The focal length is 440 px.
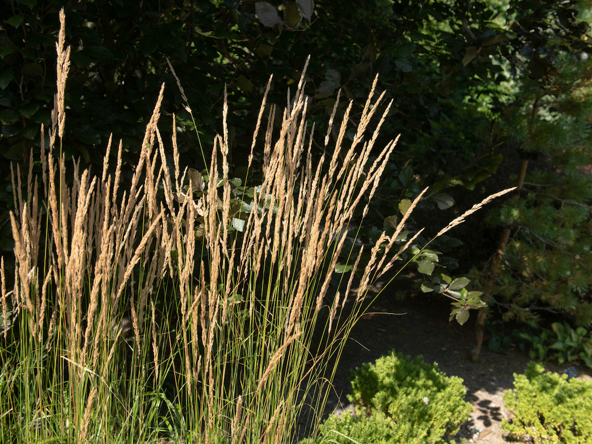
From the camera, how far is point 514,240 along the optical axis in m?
3.23

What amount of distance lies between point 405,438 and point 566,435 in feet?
3.01

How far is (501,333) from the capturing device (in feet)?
11.8

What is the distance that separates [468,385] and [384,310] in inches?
42.1

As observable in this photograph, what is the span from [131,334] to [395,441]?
123cm

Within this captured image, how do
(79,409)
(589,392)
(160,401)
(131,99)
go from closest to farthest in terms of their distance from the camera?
1. (79,409)
2. (160,401)
3. (131,99)
4. (589,392)

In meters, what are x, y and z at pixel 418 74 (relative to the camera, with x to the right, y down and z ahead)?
(0.54, -0.66, 1.98)

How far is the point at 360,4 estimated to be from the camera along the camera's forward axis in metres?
2.62

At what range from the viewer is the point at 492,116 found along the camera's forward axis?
3.76m

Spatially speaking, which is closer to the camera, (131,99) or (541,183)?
(131,99)

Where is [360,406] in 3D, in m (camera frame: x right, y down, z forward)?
(0.34, 0.97, 2.33)

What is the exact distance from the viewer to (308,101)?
169cm

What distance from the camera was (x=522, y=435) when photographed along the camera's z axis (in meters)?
2.37

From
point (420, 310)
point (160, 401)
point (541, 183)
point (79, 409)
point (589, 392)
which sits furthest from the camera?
point (420, 310)

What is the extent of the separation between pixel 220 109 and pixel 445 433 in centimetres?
204

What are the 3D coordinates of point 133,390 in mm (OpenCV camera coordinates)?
(-539, 559, 1447)

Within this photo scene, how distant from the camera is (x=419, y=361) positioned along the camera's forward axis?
2.45m

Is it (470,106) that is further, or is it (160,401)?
(470,106)

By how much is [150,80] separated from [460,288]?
159cm

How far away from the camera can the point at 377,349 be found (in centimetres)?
319

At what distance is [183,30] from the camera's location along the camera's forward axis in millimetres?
2072

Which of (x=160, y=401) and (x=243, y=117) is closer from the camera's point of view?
(x=160, y=401)

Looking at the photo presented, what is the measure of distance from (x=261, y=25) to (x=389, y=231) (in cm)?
97
